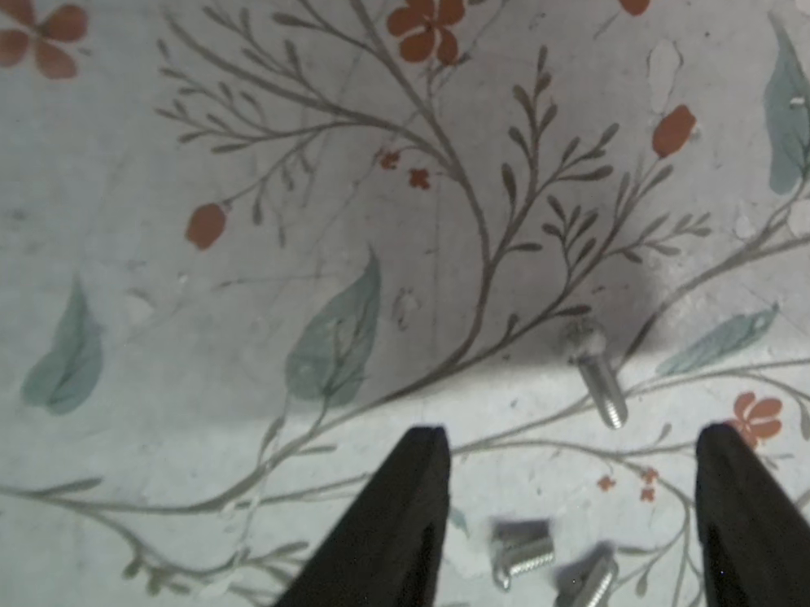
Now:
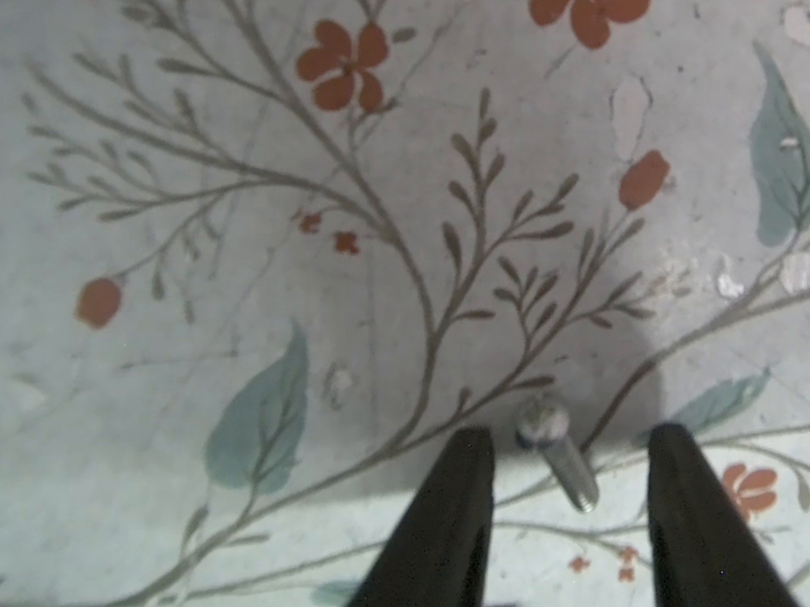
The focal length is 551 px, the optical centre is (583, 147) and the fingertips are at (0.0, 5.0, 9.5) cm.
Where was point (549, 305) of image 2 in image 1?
[589, 240]
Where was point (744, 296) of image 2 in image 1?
[756, 238]
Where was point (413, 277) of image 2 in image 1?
[474, 212]
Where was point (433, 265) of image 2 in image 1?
[492, 201]
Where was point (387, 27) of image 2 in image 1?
out of view
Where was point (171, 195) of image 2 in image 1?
[274, 132]
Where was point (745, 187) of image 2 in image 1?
[759, 140]
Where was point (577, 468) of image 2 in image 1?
[609, 390]
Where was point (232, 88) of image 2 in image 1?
[332, 40]
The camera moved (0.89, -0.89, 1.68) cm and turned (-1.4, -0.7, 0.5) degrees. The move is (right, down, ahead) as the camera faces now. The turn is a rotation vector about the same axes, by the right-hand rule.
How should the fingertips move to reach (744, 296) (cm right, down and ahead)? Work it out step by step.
Match in image 1: (756, 238)
Lens distortion: small
Corrected for the turn = (756, 238) rotated by (1.4, 0.7, -0.5) degrees = (763, 223)
Parallax in y = 223 - 296 = -73 px
Pixels from centre = 223 - 147 = 76 px
Depth = (focal length * move down - pixels from centre * move ahead) / parallax = (551 * (-0.89) - 76 * 1.68) / (-73) = (-490.39 - 127.68) / (-73) = -618.07 / (-73) = 8.5 cm
Right of the camera = (x - centre x) * depth / focal length = (744 - 583) * 8.5 / 551 = 2.5 cm
Down from the camera = (y - centre y) * depth / focal length = (296 - 147) * 8.5 / 551 = 2.3 cm
From the fingertips = (right, down, depth) - fingertips = (2.5, 2.3, 8.5) - (0.0, 5.0, 9.5) = (2.5, -2.7, -1.0) cm
Between the fingers? no
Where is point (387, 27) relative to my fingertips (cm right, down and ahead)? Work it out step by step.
Match in image 1: out of view, so can't triangulate
Estimated depth: about 7.7 cm
Right of the camera = (x - centre x) * depth / focal length = (387 - 583) * 7.7 / 551 = -2.7 cm
Down from the camera = (y - centre y) * depth / focal length = (27 - 147) * 7.7 / 551 = -1.7 cm
From the fingertips = (right, down, depth) - fingertips = (-2.7, -1.7, 7.7) - (0.0, 5.0, 9.5) = (-2.7, -6.7, -1.8) cm
Between the fingers? no
